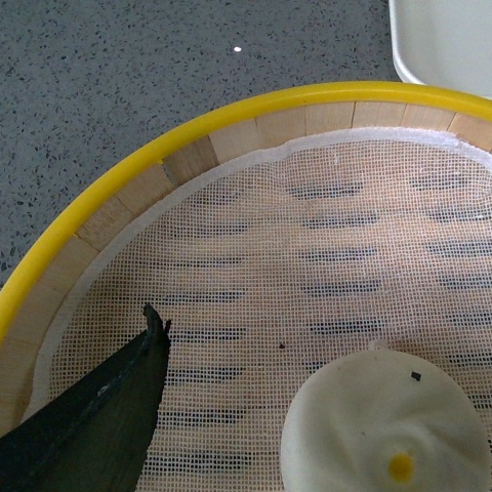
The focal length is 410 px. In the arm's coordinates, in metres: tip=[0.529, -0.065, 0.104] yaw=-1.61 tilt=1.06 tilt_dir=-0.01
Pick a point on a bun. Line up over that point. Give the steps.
Bun: pixel (385, 432)
Spot straight below the gripper: (331, 356)
Offset right in the picture ≈ 0.012 m
Offset up in the picture ≈ -0.020 m
Picture right, in the arm's axes = (cos(yaw), sin(yaw)) = (cos(-1.61), sin(-1.61)) = (-0.039, -0.999)
Picture up, in the arm's axes = (-sin(yaw), cos(yaw)) = (0.999, -0.039)
Move = offset right × picture right + offset up × picture up = 0.012 × (-0.039, -0.999) + (-0.020) × (0.999, -0.039) = (-0.020, -0.011) m
Target = tip + move = (0.529, -0.065) + (-0.020, -0.011) = (0.509, -0.076) m
Distance to move = √((-0.020)² + (-0.011)²) = 0.023 m
Lined up before moving (within 0.02 m)? 0.023 ≥ 0.02, so no
